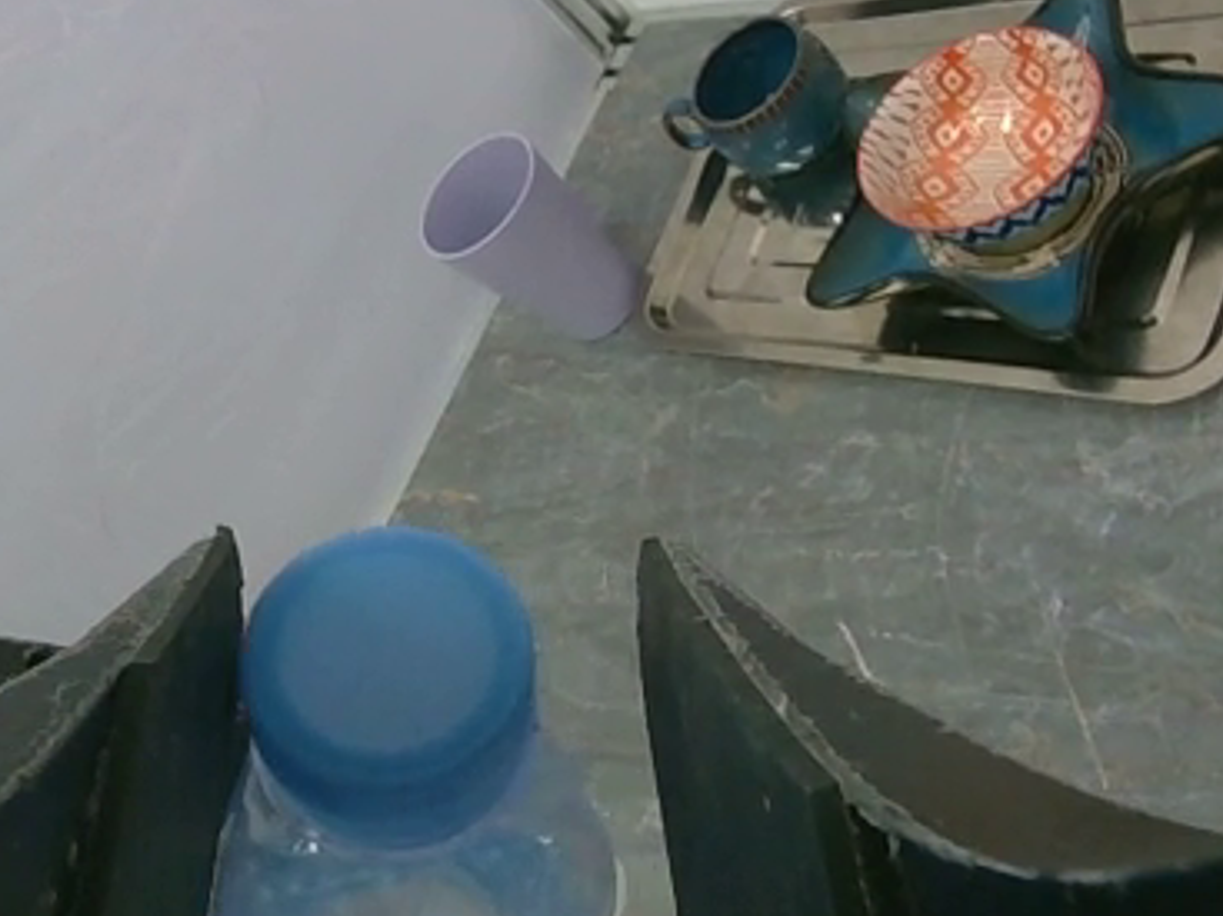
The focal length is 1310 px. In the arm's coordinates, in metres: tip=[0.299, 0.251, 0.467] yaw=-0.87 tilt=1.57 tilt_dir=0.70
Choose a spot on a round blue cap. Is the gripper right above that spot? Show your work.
Round blue cap: pixel (391, 651)
Going straight down, the gripper lands at: (440, 570)
Error right in the image ≈ -0.001 m
Error up in the image ≈ -0.012 m
Image right, in the arm's axes = (cos(yaw), sin(yaw)) = (cos(-0.87), sin(-0.87)) = (0.645, -0.764)
Image up, in the arm's axes = (-sin(yaw), cos(yaw)) = (0.764, 0.645)
Move = error right × image right + error up × image up = -0.001 × (0.645, -0.764) + (-0.012) × (0.764, 0.645) = (-0.010, -0.007) m
Goal = tip + move = (0.299, 0.251) + (-0.010, -0.007) = (0.289, 0.244) m
Distance to move = √((-0.010)² + (-0.007)²) = 0.012 m
Lined up (within 0.02 m)? 0.012 < 0.02, so yes
